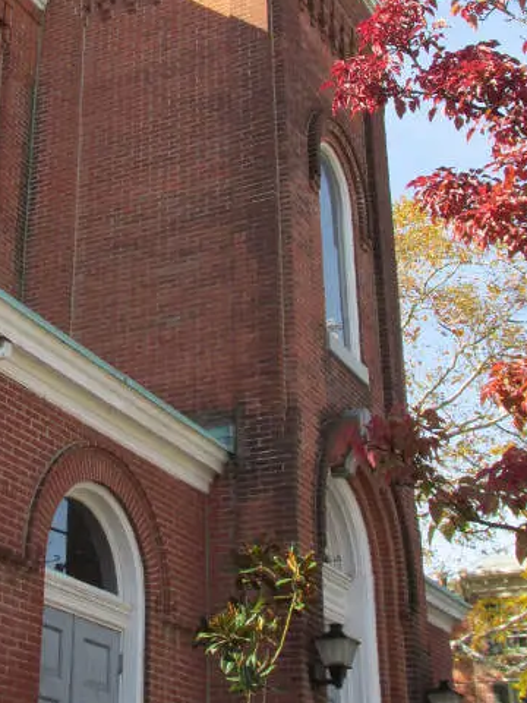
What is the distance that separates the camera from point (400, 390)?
53.7ft

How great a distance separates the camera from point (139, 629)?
11020 millimetres

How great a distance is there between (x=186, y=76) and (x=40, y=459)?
6.54m

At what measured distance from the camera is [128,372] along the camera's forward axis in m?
13.6

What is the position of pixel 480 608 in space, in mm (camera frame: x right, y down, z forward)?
(4328, 5117, 27671)

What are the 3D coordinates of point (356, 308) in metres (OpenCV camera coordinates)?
(1.10, -0.53, 15.96)

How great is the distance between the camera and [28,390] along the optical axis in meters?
9.63

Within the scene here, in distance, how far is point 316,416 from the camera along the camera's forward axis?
13342 mm

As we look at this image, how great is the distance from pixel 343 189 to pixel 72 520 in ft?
23.0

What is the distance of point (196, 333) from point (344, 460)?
198cm

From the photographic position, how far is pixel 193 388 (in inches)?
520

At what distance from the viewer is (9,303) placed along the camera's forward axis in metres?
9.14

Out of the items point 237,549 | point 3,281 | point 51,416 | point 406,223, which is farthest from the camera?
point 406,223

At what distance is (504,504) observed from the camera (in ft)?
26.7

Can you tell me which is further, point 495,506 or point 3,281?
point 3,281

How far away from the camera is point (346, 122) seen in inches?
647

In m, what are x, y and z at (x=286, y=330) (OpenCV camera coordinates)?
(0.22, -0.21, 13.07)

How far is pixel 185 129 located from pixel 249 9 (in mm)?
1592

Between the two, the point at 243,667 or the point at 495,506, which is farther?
the point at 243,667

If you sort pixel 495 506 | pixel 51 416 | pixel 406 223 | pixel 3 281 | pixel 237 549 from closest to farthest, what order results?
pixel 495 506 → pixel 51 416 → pixel 237 549 → pixel 3 281 → pixel 406 223

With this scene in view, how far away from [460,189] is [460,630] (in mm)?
22137

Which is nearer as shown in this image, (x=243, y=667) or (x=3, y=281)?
(x=243, y=667)

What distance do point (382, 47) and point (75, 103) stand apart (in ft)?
25.7
